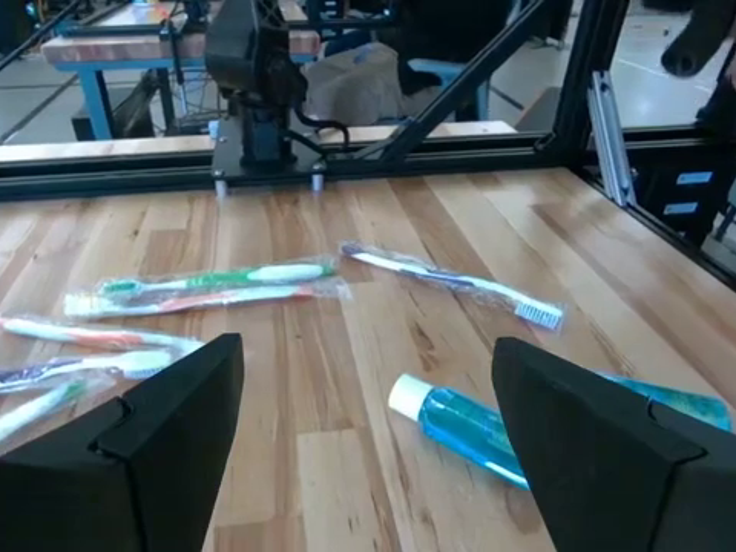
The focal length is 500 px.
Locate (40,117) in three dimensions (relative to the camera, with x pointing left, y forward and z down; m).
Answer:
(2.160, 3.098, -1.050)

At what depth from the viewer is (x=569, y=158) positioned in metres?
0.62

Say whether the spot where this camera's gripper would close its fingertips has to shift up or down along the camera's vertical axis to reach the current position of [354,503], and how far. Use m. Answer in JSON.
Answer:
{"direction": "down", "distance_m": 0.095}

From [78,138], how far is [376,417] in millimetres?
2035

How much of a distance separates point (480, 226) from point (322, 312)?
0.20 meters

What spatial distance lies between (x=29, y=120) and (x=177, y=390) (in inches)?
149.19

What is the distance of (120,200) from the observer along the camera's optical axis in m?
0.52

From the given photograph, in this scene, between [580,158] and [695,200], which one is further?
[695,200]

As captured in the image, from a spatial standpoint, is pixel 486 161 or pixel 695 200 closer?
pixel 486 161

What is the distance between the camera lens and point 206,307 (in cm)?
37.3

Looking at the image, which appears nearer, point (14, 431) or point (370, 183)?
point (14, 431)

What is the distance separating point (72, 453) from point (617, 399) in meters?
0.08

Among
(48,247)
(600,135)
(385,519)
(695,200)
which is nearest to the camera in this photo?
(385,519)

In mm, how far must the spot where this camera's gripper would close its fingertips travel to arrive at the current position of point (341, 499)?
170

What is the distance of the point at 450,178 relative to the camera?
59.5 cm

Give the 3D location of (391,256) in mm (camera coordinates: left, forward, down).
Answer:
(-20, 438, -17)

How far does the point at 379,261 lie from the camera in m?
0.43

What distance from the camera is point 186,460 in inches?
2.73

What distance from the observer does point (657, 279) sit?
0.43 meters

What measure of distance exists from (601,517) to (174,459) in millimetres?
62

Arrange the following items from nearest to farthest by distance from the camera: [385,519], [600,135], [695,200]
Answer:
[385,519], [600,135], [695,200]

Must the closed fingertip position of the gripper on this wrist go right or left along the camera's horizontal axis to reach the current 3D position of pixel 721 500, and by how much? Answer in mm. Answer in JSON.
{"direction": "right", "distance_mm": 37}

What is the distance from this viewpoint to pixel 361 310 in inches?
14.96

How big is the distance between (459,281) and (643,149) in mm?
384

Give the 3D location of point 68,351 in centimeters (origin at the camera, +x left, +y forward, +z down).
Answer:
(20.8, 32.7, 5.3)

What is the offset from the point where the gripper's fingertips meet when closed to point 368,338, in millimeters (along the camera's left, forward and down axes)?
(1, 244, 24)

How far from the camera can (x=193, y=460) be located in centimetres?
7.2
